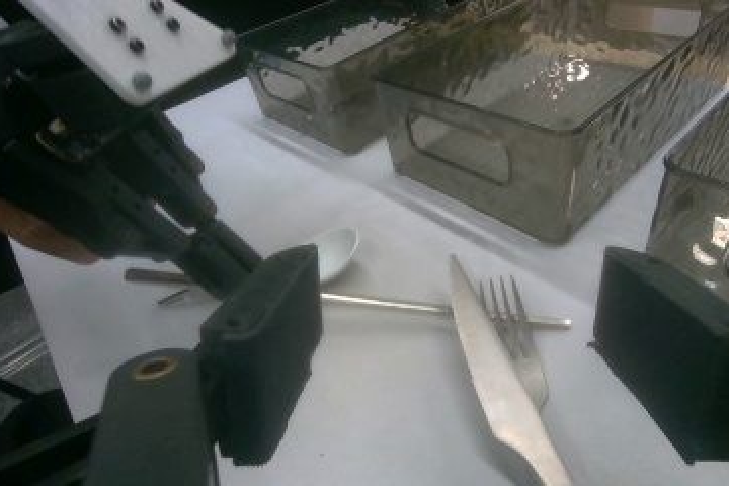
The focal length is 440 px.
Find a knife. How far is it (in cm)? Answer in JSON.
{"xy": [513, 416], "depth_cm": 17.4}
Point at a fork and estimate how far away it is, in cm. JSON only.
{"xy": [513, 327], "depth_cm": 22.4}
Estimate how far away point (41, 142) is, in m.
0.16
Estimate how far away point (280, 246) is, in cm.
29.9
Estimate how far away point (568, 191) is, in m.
0.23
